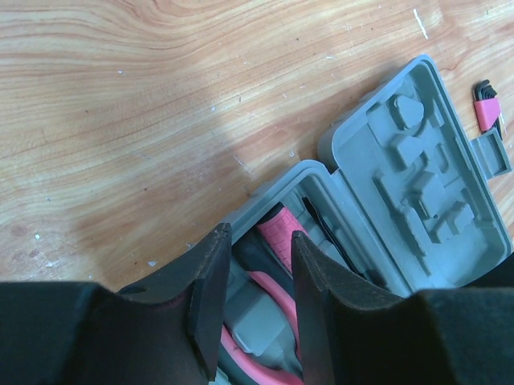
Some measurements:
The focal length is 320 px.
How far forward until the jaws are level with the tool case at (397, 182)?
about 0.08 metres

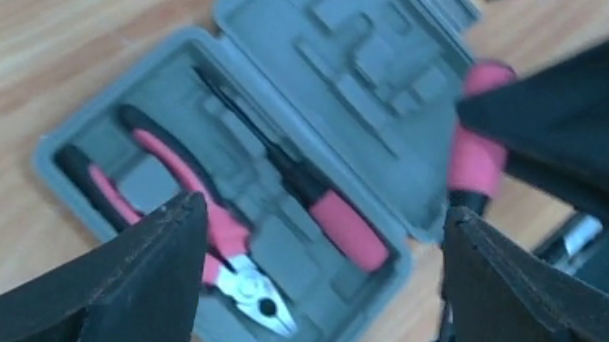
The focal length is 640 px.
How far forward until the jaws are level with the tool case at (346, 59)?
about 0.22 metres

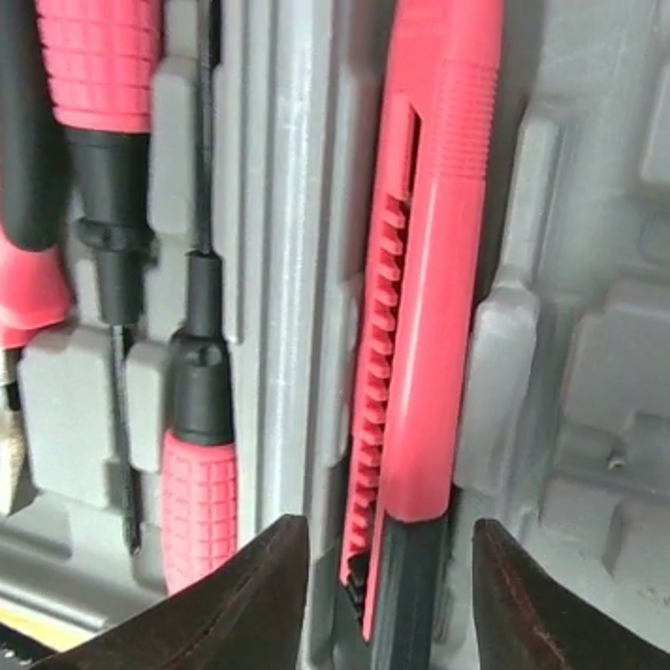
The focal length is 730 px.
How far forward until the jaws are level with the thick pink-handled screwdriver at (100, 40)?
about 0.06 metres

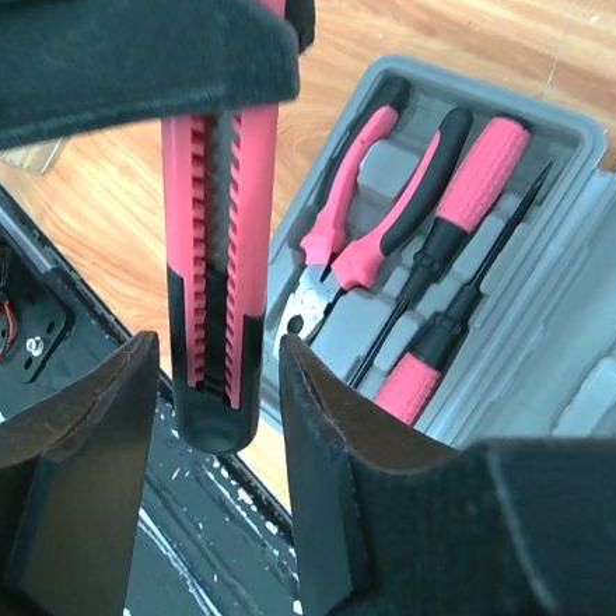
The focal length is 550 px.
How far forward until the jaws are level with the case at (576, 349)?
about 0.05 metres

